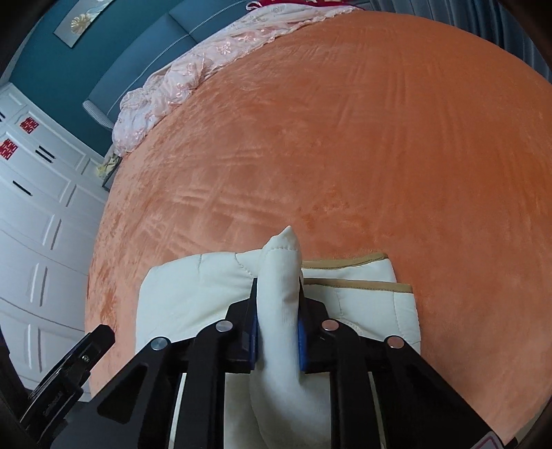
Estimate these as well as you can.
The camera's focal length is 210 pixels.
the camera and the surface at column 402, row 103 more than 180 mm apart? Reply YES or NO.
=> YES
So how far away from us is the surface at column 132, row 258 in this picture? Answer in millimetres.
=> Roughly 445 mm
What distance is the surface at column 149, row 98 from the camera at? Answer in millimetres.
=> Roughly 911 mm
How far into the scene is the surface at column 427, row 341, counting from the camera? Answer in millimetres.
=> Roughly 134 mm
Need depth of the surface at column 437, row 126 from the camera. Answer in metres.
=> Roughly 0.208 m
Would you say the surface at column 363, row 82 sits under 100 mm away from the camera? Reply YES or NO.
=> NO
